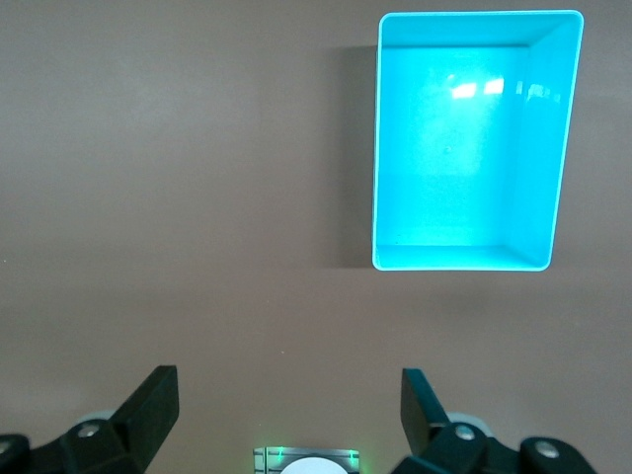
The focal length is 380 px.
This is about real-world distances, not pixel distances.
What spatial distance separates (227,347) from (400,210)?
375 millimetres

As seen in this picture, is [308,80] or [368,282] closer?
[308,80]

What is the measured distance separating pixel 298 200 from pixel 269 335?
238 millimetres

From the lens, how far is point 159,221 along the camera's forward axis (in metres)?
0.619

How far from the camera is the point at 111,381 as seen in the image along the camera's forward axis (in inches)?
27.08

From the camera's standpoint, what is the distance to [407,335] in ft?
2.136

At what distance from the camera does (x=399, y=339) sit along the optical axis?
653 mm

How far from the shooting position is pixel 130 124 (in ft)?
1.923

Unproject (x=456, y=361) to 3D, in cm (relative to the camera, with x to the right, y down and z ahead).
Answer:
(24.0, 21.4, 66.0)

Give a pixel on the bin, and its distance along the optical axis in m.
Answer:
[464,138], 0.577 m

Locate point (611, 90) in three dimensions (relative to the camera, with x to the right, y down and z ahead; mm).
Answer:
(431, -218, 556)

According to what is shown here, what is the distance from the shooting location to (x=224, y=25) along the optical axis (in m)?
0.551

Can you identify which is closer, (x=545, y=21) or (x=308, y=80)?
(x=545, y=21)

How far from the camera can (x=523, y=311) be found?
25.04 inches

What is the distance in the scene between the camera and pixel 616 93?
55.7 cm

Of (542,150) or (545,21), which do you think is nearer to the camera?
(545,21)

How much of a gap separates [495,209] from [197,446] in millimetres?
680

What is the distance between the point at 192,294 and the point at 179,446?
0.310m
